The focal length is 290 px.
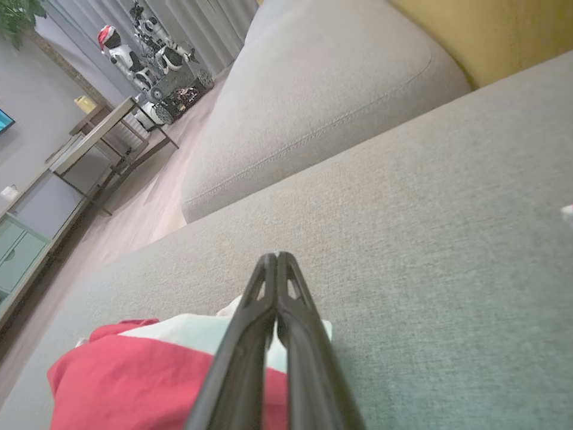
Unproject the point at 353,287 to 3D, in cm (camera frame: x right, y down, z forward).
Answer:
(4.3, 4.7, 18.7)

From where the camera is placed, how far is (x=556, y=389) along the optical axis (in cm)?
10.9

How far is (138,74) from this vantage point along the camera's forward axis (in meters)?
3.204

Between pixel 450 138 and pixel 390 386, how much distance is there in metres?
0.194

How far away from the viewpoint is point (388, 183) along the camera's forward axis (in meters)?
0.240

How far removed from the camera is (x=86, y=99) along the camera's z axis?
2726mm

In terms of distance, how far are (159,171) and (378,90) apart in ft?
6.693

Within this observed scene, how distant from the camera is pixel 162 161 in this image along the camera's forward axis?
2328 mm

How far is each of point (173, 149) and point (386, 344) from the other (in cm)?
245.0

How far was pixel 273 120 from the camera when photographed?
0.536 meters

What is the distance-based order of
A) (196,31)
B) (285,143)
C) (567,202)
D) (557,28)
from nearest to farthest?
1. (567,202)
2. (557,28)
3. (285,143)
4. (196,31)

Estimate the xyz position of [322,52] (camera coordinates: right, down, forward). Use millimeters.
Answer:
(71, -322, 610)

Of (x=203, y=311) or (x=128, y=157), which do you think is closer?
(x=203, y=311)

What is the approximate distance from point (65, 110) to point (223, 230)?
337.6cm

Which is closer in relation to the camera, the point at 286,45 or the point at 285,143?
the point at 285,143

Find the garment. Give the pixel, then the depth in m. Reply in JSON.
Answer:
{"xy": [142, 376], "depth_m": 0.116}

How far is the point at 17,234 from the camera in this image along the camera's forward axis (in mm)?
1816

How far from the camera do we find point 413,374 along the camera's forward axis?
0.137m
